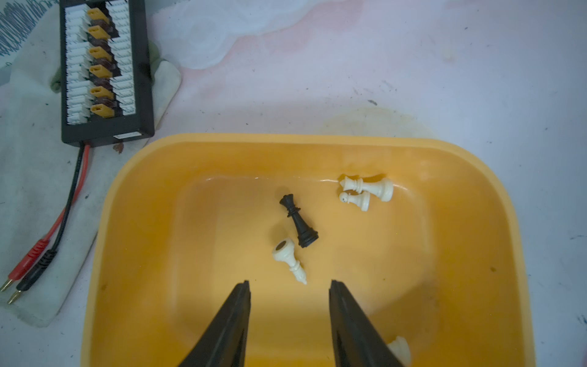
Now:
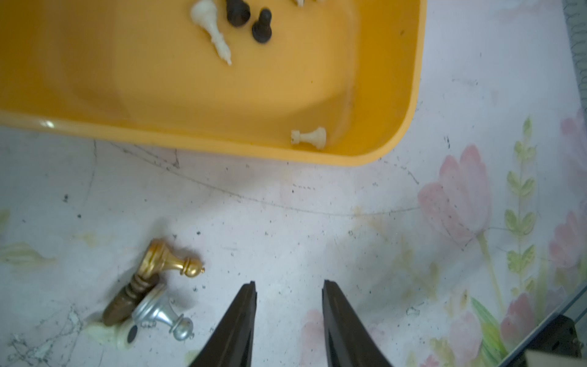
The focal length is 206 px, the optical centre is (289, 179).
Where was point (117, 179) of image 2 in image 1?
out of view
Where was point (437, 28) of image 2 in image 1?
[531, 183]
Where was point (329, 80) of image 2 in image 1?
[403, 274]
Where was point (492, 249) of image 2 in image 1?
out of view
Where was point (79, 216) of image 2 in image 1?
out of view
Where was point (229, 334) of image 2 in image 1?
on the gripper
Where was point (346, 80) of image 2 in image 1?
[423, 270]
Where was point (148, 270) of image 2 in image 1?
out of view
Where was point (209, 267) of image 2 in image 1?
out of view
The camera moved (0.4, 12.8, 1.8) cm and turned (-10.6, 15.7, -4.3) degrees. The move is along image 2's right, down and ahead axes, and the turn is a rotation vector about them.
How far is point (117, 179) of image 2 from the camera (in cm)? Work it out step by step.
Match in image 1: out of view, so can't triangulate
Estimated depth ~ 14.7 cm
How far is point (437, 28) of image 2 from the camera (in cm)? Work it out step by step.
Match in image 1: (531, 183)
Lens distortion: small, but non-square pixels can throw off triangulation
Estimated depth ~ 21.7 cm
